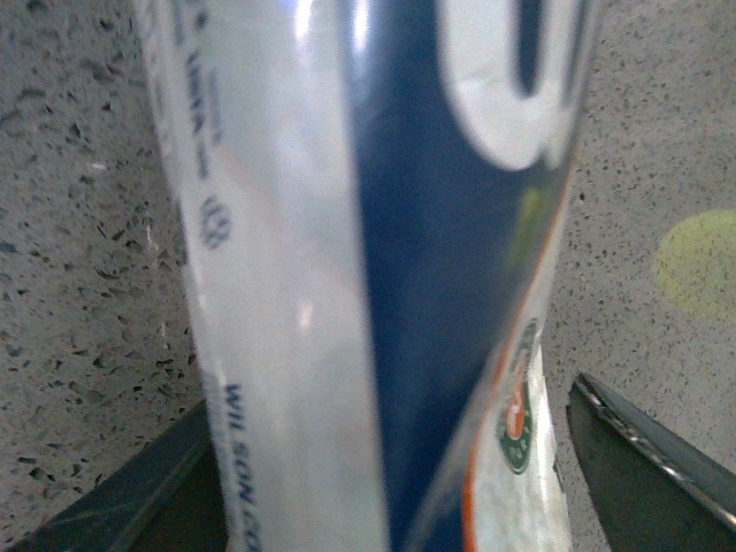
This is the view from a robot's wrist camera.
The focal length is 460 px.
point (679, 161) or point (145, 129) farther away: Point (679, 161).
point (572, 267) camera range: 6 inches.
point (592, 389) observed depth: 4 inches.
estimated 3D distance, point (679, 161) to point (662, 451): 6 inches.
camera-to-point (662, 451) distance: 3 inches.
